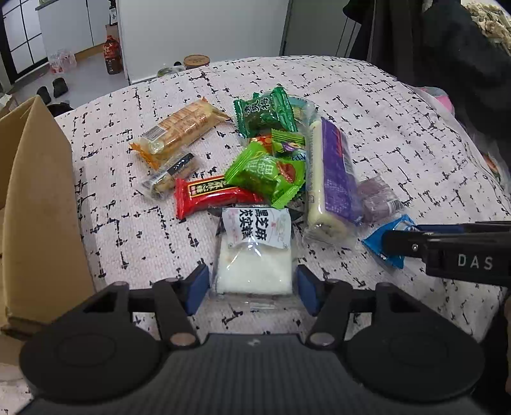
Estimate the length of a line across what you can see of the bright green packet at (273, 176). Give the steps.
Actual size: about 5.2 cm
Edges: (237, 157), (299, 189)
Size in pixels = sqrt((299 - 237)^2 + (189 - 157)^2) = 70 px
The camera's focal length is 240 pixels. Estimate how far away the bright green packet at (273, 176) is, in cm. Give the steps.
Depth = focal length * actual size / size in pixels = 240 * 5.2 / 70 = 17.8 cm
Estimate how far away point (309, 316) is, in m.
0.14
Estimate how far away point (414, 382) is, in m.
0.04
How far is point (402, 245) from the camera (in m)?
0.12
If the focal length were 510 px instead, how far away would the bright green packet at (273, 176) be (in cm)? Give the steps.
Depth = focal length * actual size / size in pixels = 510 * 5.2 / 70 = 37.9 cm
